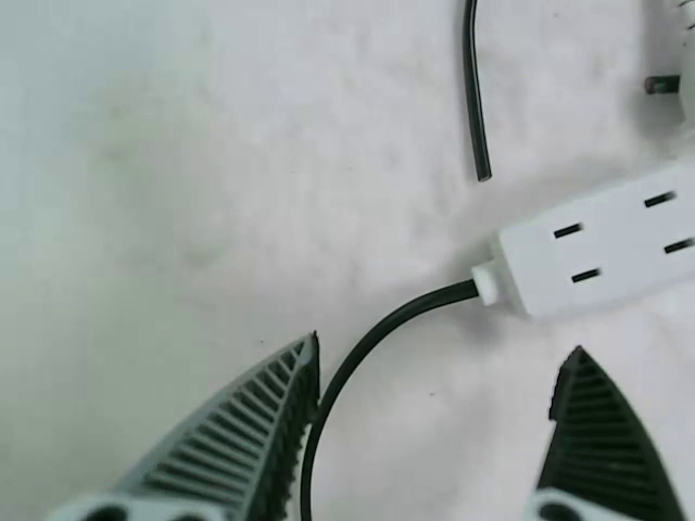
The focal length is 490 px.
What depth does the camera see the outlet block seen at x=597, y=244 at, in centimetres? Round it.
12 cm
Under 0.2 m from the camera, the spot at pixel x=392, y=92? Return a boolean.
True
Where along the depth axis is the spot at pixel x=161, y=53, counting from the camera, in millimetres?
172 mm
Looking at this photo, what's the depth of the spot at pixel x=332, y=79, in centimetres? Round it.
16 cm
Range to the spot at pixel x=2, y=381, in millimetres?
180 mm
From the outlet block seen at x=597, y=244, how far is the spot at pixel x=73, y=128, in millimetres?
177 mm
